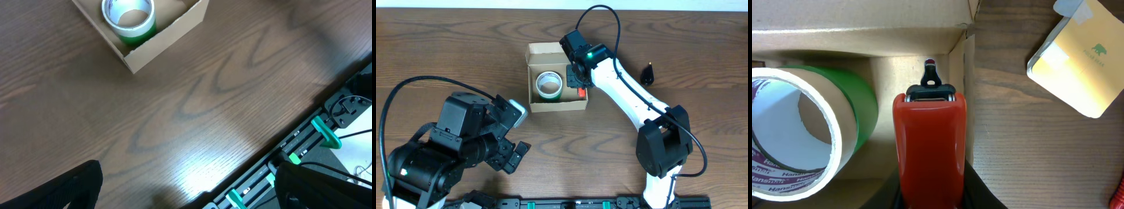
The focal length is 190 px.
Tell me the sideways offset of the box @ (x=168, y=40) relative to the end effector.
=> left by 0.036 meters
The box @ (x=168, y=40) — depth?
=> approximately 0.366 meters
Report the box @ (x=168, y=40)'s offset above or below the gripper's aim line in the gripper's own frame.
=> up by 0.024 meters
